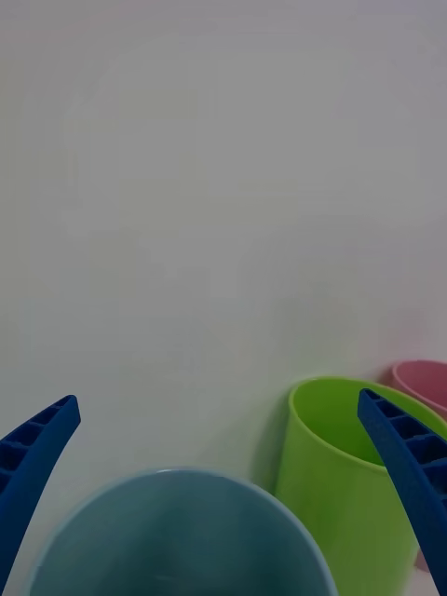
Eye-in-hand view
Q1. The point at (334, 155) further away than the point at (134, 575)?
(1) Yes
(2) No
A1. (1)

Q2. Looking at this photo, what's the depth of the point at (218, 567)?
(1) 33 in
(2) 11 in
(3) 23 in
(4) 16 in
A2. (2)

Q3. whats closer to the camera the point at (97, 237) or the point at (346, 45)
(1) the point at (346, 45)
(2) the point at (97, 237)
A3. (2)

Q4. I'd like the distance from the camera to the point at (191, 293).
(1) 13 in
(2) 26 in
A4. (1)

